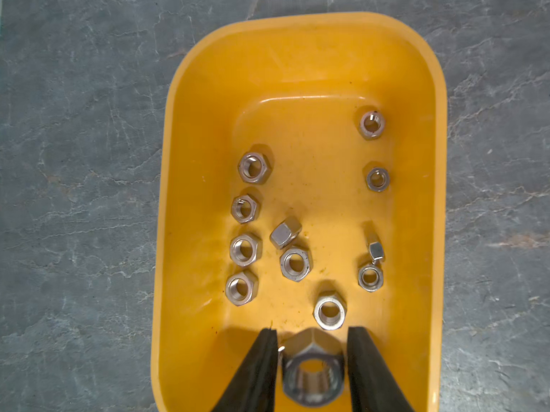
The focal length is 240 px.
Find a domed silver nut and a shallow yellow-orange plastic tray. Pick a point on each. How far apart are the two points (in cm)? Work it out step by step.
Domed silver nut: at (241, 283), depth ≈ 20.2 cm
Shallow yellow-orange plastic tray: at (277, 84), depth ≈ 19.1 cm
Offset in the image plane ≈ 15.6 cm
Depth offset = 20.2 - 19.1 = 1.1 cm
Straight-line distance = √(offset in the image plane² + depth offset²) = √(15.6² + 1.1²) = 15.6 cm
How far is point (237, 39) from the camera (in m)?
0.15
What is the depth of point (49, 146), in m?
0.25
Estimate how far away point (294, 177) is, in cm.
20.0
